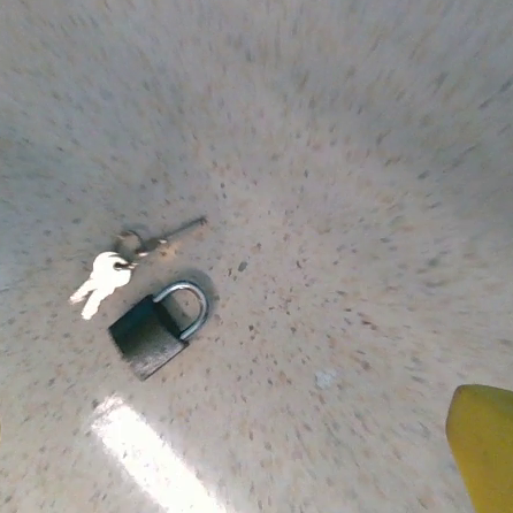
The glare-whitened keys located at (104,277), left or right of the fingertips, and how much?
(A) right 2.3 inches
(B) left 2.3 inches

B

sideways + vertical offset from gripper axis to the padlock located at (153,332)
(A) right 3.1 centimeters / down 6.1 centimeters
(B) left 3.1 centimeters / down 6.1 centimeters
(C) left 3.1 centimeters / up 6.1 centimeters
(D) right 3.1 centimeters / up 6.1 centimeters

B

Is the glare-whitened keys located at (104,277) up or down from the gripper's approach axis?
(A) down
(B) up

A

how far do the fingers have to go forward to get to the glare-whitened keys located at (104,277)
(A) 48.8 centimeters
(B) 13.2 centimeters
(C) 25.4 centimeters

B

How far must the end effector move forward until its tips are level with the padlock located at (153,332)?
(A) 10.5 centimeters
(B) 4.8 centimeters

A

